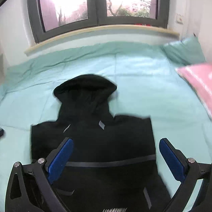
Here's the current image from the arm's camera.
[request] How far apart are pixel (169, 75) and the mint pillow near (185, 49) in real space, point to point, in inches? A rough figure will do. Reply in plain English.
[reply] 11 inches
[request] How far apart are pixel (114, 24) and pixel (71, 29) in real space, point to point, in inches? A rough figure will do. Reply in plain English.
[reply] 15 inches
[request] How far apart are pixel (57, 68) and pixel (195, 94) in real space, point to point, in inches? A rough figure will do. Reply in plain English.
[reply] 39 inches
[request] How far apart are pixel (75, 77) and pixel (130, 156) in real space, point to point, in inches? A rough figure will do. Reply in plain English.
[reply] 16 inches
